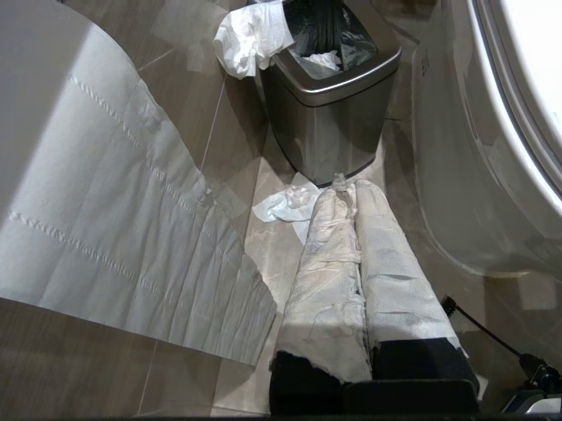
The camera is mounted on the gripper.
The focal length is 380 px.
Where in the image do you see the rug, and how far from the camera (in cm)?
I can't see the rug here.
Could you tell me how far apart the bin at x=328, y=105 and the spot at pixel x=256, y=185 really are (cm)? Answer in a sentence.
distance from the bin at x=328, y=105 to the spot at pixel x=256, y=185 is roughly 28.8cm
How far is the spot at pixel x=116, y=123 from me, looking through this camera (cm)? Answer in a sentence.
The distance from the camera to the spot at pixel x=116, y=123 is 16.4cm.
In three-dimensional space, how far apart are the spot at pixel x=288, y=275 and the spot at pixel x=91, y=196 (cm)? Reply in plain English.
Straight-line distance, the spot at pixel x=288, y=275 to the spot at pixel x=91, y=196: 62.6cm.
